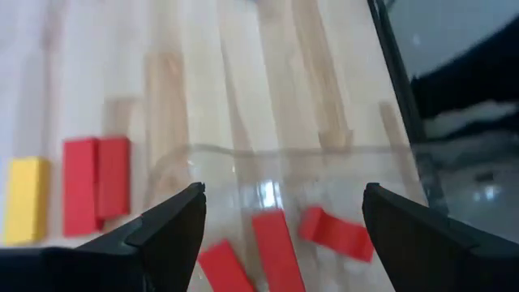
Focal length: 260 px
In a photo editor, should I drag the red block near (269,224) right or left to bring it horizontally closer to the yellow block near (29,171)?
Left.
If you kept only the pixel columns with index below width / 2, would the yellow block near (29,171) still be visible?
Yes.
